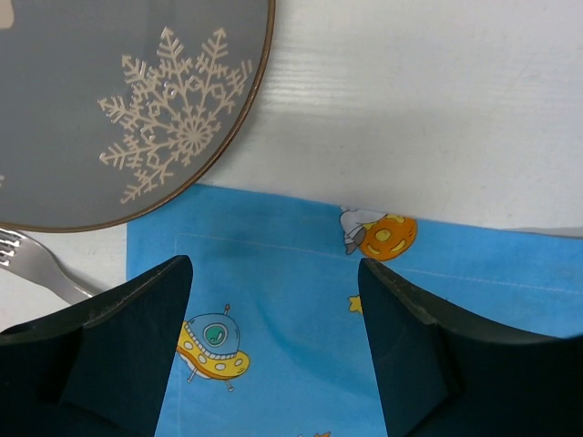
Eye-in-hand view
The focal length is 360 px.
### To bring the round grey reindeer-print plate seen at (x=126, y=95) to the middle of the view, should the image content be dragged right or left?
Right

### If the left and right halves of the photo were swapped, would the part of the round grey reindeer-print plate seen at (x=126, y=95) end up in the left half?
No

